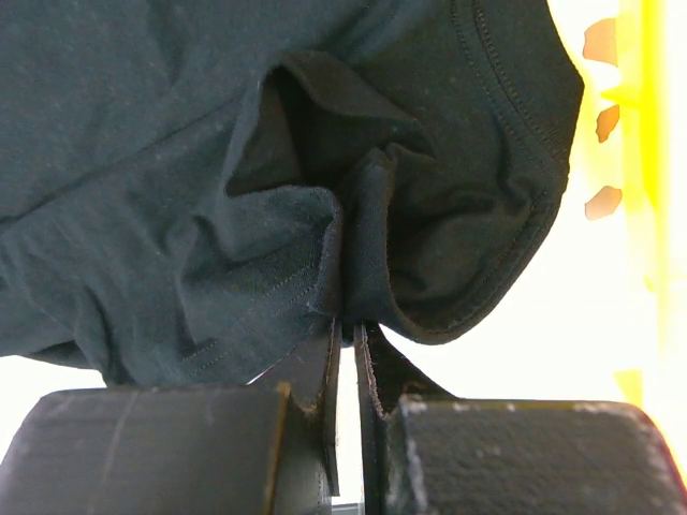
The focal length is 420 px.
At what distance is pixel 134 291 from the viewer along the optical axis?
0.667 ft

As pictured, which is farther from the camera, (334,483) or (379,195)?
(379,195)

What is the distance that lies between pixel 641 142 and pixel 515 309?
0.09 m

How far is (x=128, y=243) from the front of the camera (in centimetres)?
19.2

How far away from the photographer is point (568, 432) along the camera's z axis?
0.03m

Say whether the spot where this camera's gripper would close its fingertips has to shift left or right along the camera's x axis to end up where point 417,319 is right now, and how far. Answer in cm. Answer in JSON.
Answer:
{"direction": "right", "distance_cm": 2.5}

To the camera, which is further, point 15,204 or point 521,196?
point 15,204

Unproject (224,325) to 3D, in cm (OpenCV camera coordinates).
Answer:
(-5.5, 2.6, 18.2)

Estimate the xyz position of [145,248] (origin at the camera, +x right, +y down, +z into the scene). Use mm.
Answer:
(-94, -7, 192)

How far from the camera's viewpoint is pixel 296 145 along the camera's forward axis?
0.513ft

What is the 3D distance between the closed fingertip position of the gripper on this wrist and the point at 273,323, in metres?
0.04

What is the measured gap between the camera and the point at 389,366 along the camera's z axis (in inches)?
3.62

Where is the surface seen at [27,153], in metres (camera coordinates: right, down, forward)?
(-0.145, -0.049, 0.186)

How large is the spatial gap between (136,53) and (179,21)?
2.2 cm

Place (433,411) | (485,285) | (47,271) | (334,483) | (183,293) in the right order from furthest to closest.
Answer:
(47,271) > (183,293) > (485,285) > (334,483) > (433,411)

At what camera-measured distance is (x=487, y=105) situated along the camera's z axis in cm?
14.9

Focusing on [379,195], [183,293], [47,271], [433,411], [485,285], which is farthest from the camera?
[47,271]

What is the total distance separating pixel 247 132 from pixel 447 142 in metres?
0.07

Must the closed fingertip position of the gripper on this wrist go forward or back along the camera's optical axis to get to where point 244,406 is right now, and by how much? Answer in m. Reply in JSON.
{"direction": "back", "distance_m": 0.116}

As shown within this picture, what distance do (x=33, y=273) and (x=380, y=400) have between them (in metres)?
0.21

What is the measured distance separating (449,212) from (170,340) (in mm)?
142

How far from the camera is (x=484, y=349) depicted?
208 mm

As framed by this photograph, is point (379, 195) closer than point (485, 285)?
Yes

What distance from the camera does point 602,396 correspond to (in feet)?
0.70

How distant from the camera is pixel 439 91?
14.9 cm

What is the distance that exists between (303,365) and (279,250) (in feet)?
0.27

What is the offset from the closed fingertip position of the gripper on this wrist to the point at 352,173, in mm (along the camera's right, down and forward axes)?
(2, -50, 1)
